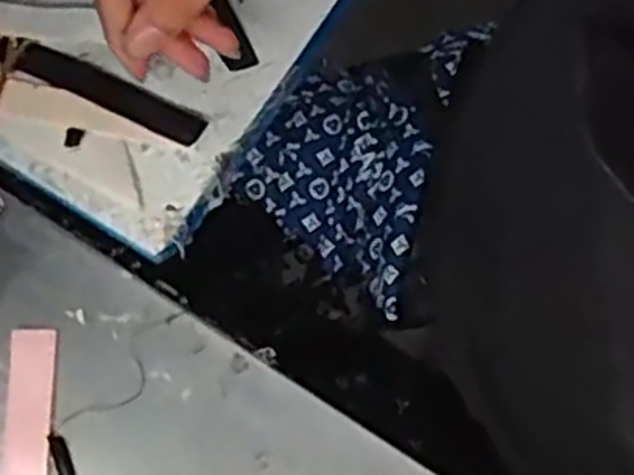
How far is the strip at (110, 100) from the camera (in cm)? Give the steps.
Opposite edges: (20, 52), (202, 134)
Real size: about 10.4 cm
Size in the image = sqrt((202 - 20)^2 + (134 - 52)^2) = 200 px
Focal length: about 920 px
Depth = focal length * real size / size in the image = 920 * 10.4 / 200 = 47.8 cm
